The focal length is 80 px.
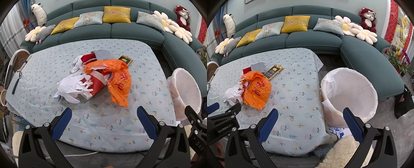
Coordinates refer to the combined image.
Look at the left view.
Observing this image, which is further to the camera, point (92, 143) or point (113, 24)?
point (113, 24)

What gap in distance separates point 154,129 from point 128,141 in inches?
6.17

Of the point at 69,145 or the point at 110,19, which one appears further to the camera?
the point at 110,19

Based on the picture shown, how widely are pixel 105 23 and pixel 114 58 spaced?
2.716 feet

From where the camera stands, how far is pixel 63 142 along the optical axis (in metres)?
0.181

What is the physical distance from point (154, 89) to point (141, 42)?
1.152 ft

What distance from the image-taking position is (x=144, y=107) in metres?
0.220

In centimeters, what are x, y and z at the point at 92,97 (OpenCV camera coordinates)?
(-3.8, 4.3, 25.6)

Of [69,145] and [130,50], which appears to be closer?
[69,145]

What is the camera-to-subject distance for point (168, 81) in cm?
26.2

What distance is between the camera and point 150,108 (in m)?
0.215

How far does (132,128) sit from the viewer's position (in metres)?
0.189

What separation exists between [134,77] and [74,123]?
26.1 cm

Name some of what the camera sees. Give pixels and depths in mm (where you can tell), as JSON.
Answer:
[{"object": "grey scrap", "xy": [102, 54], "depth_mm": 312}, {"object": "white-lined bin", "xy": [186, 90]}, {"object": "teal sofa", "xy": [110, 29], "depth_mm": 765}, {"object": "orange plastic bag", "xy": [119, 83], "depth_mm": 215}, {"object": "table", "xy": [51, 67], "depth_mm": 370}]

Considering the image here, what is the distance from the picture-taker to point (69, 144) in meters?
0.178

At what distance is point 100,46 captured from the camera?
16.90 inches

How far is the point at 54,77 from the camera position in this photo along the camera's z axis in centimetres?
32.5

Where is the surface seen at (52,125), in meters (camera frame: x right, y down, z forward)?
(-0.055, 0.045, 0.064)
